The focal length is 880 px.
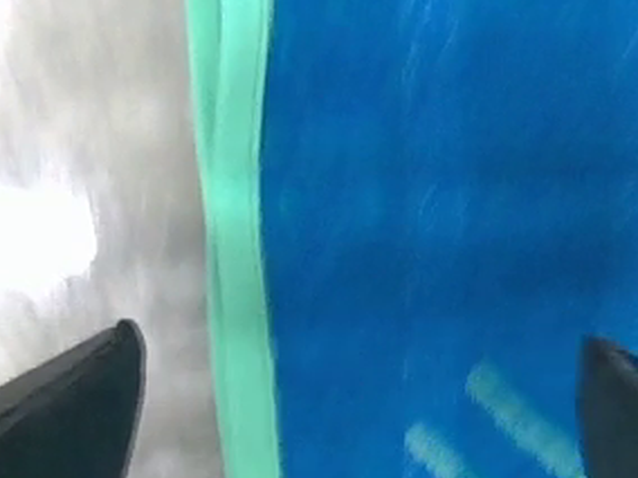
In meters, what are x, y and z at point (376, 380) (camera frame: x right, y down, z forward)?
(0.015, 0.037, 0.229)

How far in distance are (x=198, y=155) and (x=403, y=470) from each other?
0.329ft

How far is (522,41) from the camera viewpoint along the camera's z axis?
20.6 cm

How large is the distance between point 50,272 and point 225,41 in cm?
7.1

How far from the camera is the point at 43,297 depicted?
8.58 inches

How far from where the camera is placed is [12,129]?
0.207 metres

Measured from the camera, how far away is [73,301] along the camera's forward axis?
219 mm

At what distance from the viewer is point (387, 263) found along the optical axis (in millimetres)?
220

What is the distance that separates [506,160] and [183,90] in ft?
0.259

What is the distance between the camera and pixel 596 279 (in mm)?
225

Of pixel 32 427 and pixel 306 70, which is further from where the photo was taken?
pixel 306 70

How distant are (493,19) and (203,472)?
137 millimetres

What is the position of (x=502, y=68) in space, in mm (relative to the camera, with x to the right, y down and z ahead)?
(44, -41, 207)

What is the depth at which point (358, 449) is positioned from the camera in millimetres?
234

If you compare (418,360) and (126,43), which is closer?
(126,43)

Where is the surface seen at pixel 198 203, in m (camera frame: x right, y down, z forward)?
(-0.029, -0.009, 0.216)

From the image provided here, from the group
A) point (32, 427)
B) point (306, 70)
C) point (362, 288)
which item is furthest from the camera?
point (362, 288)

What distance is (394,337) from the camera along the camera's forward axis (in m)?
0.226

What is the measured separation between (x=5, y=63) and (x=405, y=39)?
90 millimetres

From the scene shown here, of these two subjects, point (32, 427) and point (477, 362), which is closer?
point (32, 427)

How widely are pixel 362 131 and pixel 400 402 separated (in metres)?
0.074

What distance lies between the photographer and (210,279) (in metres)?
0.220

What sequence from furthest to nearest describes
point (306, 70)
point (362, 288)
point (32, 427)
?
point (362, 288), point (306, 70), point (32, 427)
